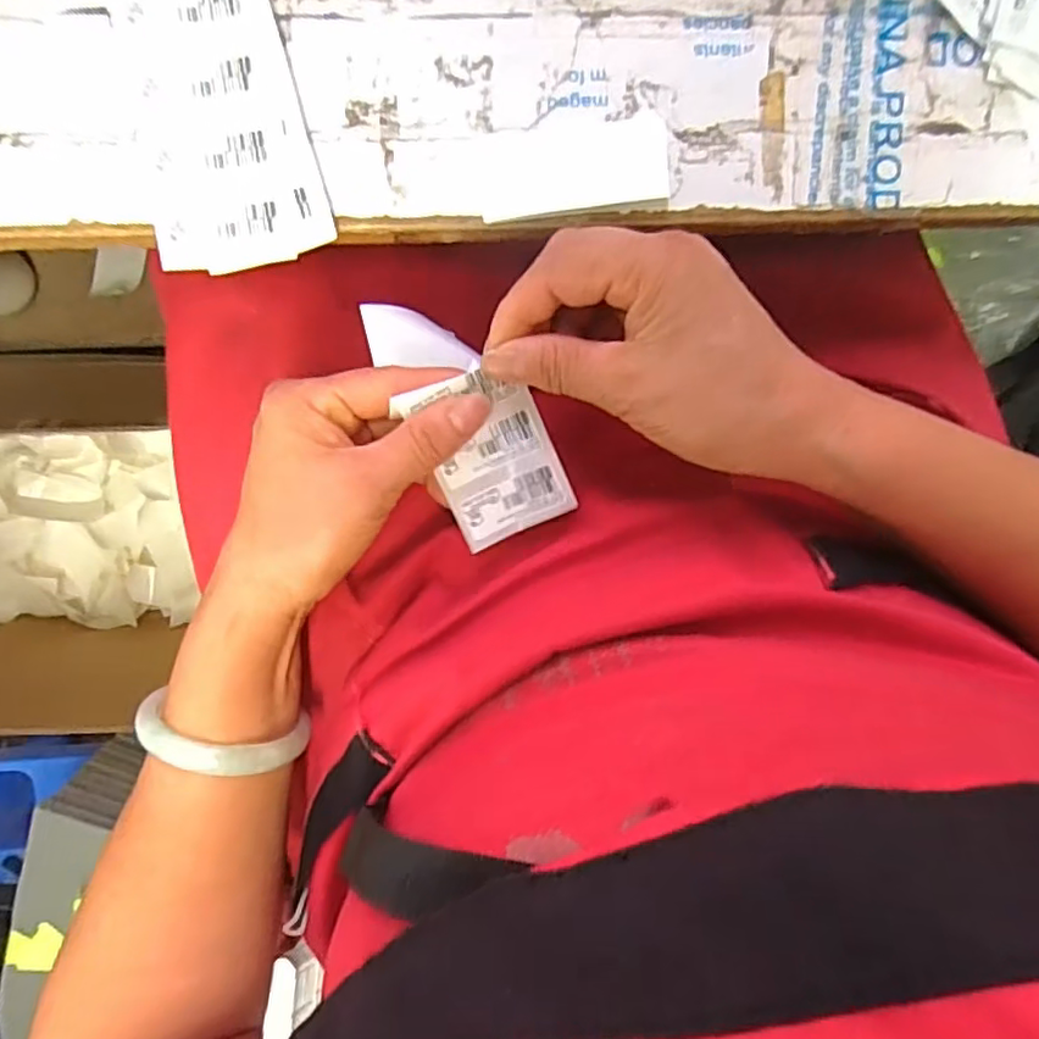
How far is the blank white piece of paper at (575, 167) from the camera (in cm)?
28.4
